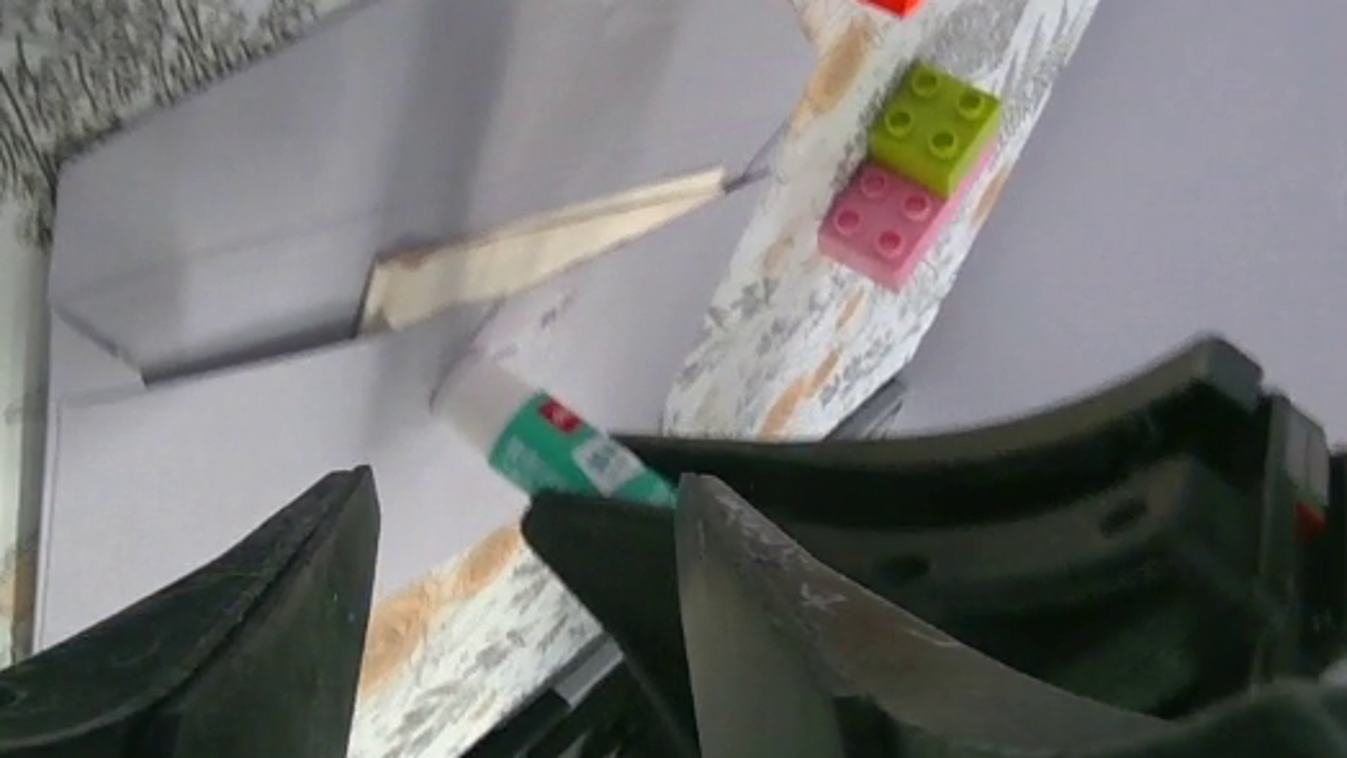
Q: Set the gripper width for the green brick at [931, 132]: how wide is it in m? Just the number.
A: 0.033
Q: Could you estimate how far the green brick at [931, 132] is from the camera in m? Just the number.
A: 0.363
